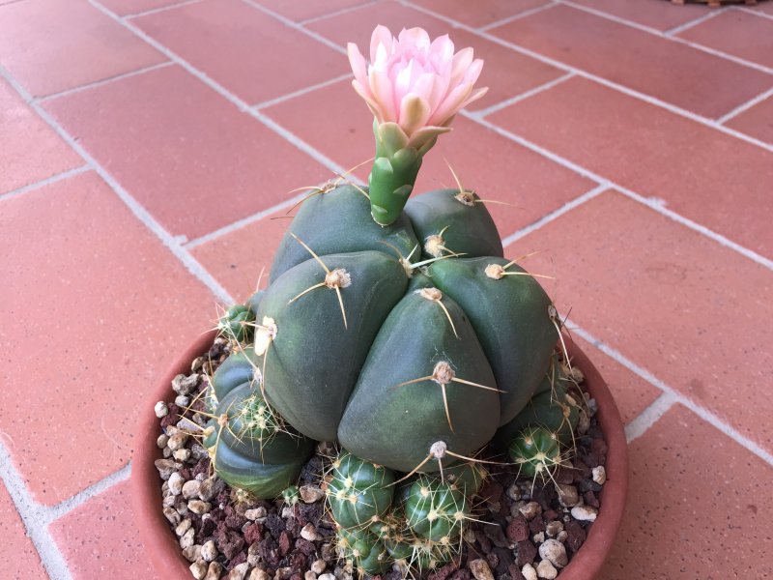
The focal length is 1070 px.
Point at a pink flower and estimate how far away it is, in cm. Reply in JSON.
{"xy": [415, 81], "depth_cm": 31.6}
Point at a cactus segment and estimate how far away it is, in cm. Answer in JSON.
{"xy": [323, 334], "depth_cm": 32.8}
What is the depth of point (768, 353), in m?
0.485
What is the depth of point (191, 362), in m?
0.413
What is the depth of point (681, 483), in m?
0.438
